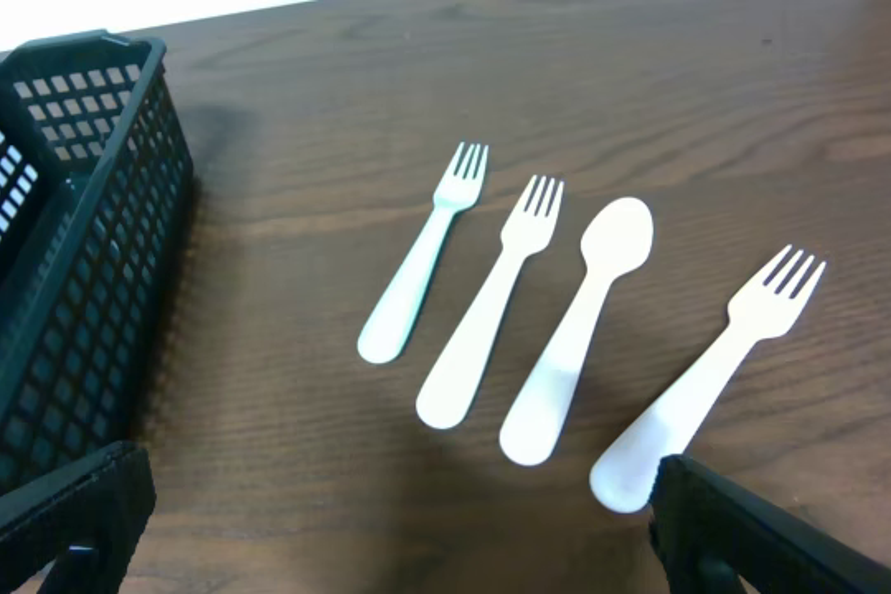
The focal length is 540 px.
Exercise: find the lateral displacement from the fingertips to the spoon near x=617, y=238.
Right by 116 millimetres.

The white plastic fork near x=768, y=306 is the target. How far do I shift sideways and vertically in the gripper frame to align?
Right by 173 millimetres, down by 37 millimetres.

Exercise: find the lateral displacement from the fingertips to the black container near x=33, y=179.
Left by 244 millimetres.

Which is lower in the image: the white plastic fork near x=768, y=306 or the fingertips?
The fingertips.

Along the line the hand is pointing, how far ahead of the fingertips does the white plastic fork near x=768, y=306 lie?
154 millimetres.

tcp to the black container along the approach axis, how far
280 millimetres.

